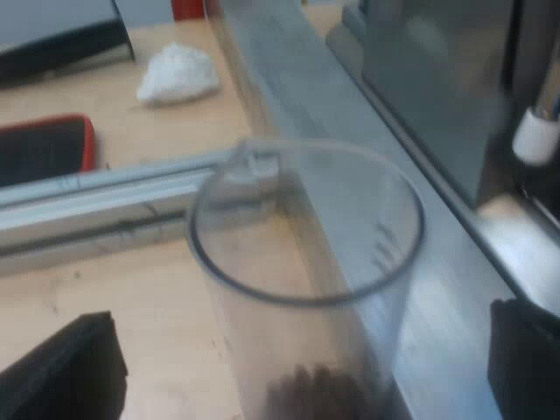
1. need width of the crumpled white cloth
[1] 2.0 inches
[2] 2.9 inches
[1] 2.0 inches
2. Length of the straight line joining the crumpled white cloth located at column 179, row 74 and the espresso machine located at column 429, row 96?
[1] 11.7 inches
[2] 7.4 inches
[2] 7.4 inches
3. Which is the far one, the wooden table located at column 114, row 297 or the crumpled white cloth?
[1] the crumpled white cloth
[2] the wooden table
[1] the crumpled white cloth
